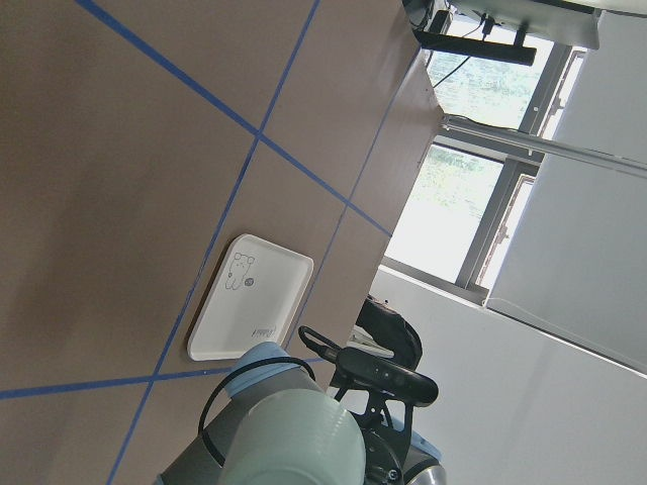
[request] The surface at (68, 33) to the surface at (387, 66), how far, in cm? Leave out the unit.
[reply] 69.7
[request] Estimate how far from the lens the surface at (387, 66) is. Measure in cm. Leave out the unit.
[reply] 98.8
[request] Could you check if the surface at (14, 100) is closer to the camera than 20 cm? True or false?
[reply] False.
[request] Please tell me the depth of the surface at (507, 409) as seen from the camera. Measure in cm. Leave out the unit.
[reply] 218.9
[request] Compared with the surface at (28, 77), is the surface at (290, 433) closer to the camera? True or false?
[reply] True.
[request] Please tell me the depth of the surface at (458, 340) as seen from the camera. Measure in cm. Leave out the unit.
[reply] 233.0
